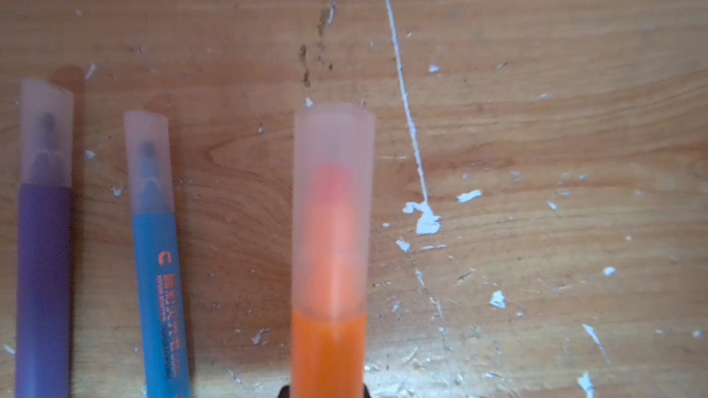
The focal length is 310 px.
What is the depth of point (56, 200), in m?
0.118
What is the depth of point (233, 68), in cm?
12.8
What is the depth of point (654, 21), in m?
0.134
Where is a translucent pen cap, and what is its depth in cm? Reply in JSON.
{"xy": [149, 165], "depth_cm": 11.7}
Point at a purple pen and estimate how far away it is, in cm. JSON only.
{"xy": [45, 102], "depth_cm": 11.6}
